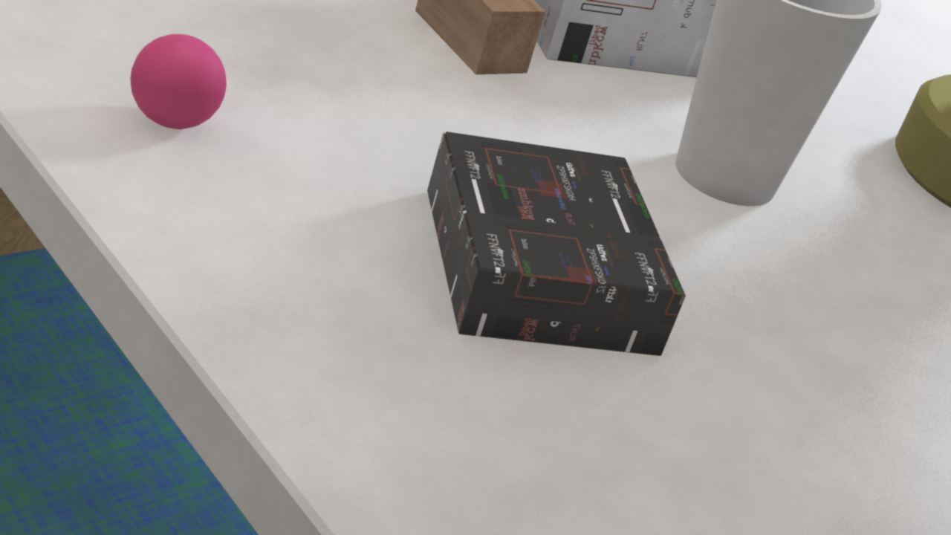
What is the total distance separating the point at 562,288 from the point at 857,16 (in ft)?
0.597

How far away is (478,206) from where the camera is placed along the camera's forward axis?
0.509m

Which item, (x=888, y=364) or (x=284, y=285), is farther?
(x=888, y=364)

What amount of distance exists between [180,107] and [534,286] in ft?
0.513

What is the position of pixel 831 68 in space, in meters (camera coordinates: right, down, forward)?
(0.145, -0.081, 0.581)

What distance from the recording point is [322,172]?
0.558 meters

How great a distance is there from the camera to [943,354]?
0.562 meters

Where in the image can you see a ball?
(178,81)

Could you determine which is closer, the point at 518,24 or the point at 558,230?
the point at 558,230

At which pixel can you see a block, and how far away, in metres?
(487, 31), 0.651 metres

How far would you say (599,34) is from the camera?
2.274 ft

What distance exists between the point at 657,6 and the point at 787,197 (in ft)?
0.394

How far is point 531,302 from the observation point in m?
0.488

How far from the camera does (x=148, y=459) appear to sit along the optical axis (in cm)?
130.6

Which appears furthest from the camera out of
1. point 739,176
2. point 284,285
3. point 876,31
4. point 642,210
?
point 876,31

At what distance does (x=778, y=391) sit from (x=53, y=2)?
0.348 m

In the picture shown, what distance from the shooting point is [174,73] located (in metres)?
0.533

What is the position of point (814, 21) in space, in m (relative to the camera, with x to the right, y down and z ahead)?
(0.134, -0.097, 0.563)

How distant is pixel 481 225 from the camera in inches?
19.66
